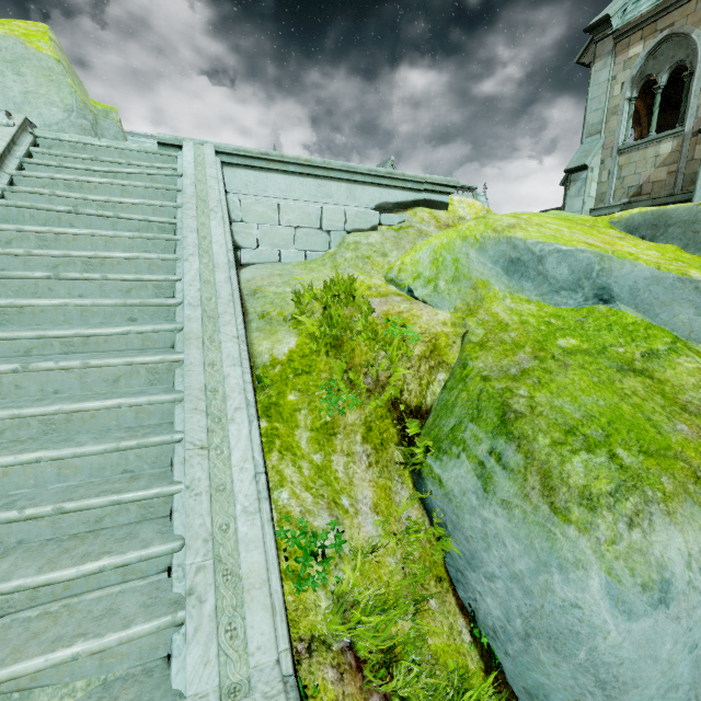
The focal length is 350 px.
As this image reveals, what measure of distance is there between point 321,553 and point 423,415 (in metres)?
1.95

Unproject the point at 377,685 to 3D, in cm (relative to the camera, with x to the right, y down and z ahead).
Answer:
(20, 249, 261)

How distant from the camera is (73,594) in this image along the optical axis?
2199 mm

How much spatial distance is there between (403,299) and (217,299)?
2709 mm

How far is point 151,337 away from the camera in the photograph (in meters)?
3.47

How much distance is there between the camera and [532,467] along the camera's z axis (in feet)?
10.6

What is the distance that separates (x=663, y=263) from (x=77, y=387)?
7.02m

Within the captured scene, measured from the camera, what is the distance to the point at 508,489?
3256 millimetres

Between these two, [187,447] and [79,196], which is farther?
[79,196]

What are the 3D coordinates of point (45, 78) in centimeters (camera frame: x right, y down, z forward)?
(-942, -841, 1083)

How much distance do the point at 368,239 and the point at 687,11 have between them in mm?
13420

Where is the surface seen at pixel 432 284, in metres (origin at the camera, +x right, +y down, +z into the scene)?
(1.28, -1.04, 5.48)

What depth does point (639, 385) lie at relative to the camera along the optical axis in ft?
12.5

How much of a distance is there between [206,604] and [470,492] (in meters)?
2.46

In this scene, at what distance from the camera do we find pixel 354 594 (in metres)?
2.99

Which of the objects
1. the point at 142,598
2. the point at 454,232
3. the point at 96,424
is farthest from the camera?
the point at 454,232

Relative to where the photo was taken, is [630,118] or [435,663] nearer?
[435,663]

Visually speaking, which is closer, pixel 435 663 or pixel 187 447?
pixel 187 447

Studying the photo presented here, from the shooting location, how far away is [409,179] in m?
7.61

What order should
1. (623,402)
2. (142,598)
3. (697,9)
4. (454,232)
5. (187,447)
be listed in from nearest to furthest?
(142,598)
(187,447)
(623,402)
(454,232)
(697,9)

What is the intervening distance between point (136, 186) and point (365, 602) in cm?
578

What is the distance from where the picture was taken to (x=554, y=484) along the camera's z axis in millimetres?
3078

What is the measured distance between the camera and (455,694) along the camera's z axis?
2543mm
